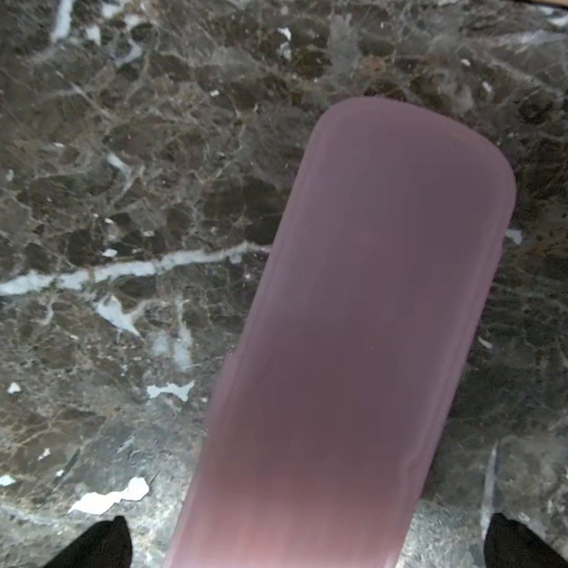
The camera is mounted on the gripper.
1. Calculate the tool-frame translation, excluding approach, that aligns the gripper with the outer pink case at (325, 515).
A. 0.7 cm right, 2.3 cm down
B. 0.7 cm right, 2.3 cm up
A. 0.7 cm right, 2.3 cm down
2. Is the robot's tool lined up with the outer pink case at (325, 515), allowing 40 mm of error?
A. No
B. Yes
B. Yes
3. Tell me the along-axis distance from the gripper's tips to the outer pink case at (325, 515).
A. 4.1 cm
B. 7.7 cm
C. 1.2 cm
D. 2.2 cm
D. 2.2 cm
